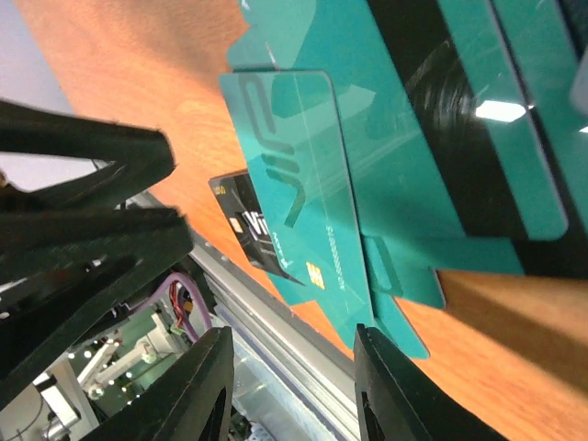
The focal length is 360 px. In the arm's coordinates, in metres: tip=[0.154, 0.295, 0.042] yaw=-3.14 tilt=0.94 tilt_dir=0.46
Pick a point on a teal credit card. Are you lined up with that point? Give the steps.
Teal credit card: pixel (295, 152)
Going straight down, the gripper lands at: (378, 279)
Gap right in the image ≈ -0.037 m
Gap up in the image ≈ 0.027 m
Image right, in the arm's axes = (cos(yaw), sin(yaw)) = (cos(-3.14), sin(-3.14)) = (-1.000, -0.002)
Image up, in the arm's axes = (-sin(yaw), cos(yaw)) = (0.002, -1.000)
Move = gap right × image right + gap up × image up = -0.037 × (-1.000, -0.002) + 0.027 × (0.002, -1.000) = (0.037, -0.027) m
Target = tip + move = (0.154, 0.295) + (0.037, -0.027) = (0.191, 0.268) m
Length of the move = √(0.037² + (-0.027)²) = 0.046 m
Lined up (within 0.02 m)? 0.046 ≥ 0.02, so no
